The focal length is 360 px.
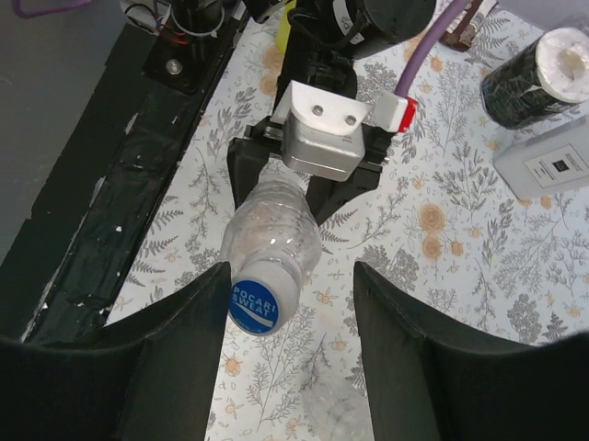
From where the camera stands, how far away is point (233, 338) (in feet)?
1.41

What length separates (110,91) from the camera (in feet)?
1.44

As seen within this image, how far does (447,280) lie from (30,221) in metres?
0.52

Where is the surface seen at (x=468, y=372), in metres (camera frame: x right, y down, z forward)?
(0.024, 0.020, 0.050)

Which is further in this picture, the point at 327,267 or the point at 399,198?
the point at 399,198

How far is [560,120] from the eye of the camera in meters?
0.57

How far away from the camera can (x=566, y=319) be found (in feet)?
1.71

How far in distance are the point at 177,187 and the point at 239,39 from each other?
218mm

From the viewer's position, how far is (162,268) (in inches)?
16.65

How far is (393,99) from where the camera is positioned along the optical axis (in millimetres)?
191

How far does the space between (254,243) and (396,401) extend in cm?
11.8

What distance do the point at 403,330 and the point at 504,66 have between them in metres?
0.56

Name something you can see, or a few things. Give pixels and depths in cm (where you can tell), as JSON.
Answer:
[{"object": "blue cap", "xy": [255, 303], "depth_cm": 16.5}, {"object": "clear bottle", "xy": [273, 225]}]

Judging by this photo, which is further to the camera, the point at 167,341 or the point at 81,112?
the point at 81,112

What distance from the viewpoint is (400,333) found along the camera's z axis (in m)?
0.08

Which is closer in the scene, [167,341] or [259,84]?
[167,341]

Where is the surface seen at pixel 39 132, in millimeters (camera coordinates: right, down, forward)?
(-298, -107, 417)

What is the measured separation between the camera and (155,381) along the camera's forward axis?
0.229 feet
